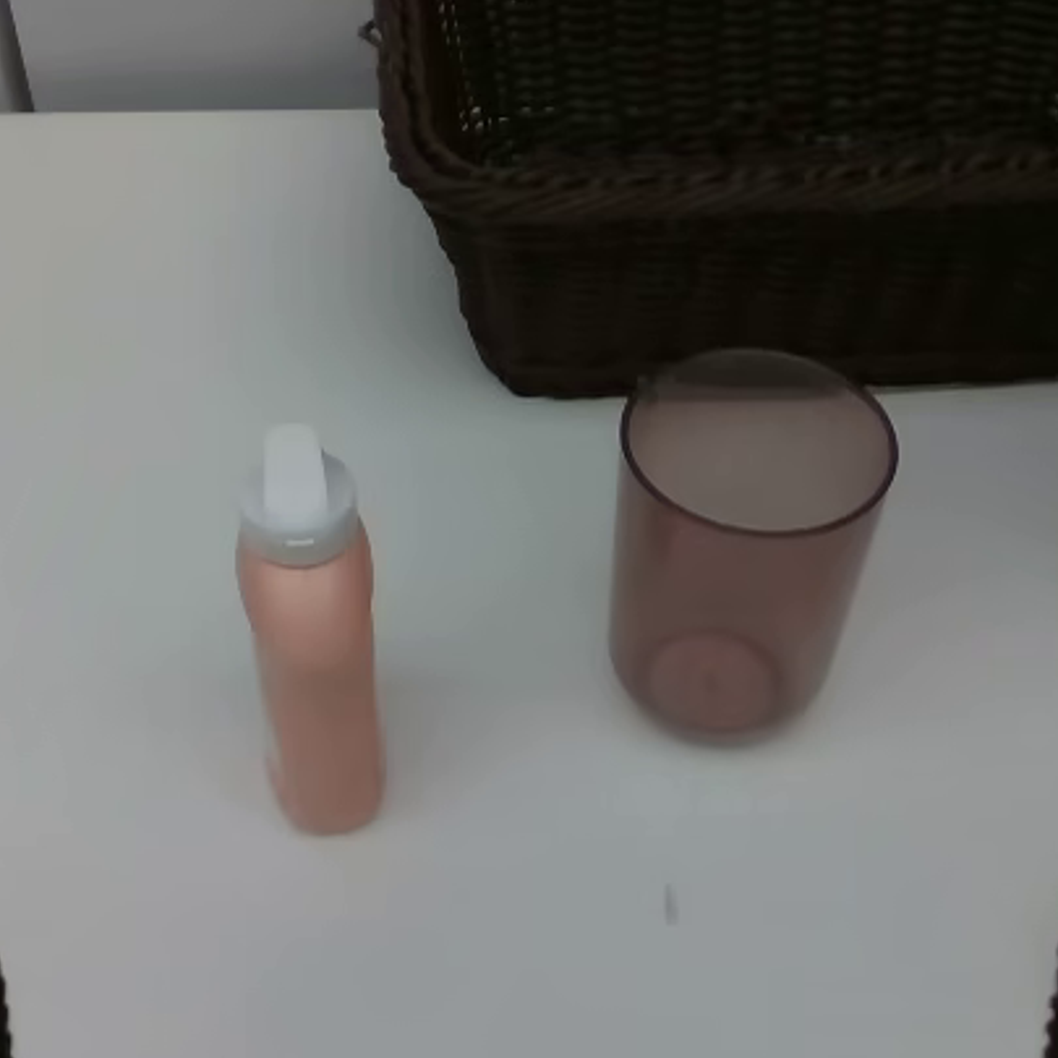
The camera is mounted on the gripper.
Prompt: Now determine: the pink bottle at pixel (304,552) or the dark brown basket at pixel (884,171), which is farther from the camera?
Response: the dark brown basket

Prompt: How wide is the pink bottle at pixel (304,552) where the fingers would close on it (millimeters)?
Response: approximately 29 mm

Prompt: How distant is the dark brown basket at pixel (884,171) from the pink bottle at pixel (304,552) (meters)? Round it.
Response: approximately 0.22 m

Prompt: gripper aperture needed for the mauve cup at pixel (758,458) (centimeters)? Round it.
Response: approximately 6 cm

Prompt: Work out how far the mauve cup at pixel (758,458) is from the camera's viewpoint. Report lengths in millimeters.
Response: approximately 439 mm

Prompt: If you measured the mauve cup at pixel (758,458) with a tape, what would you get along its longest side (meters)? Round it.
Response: approximately 0.11 m

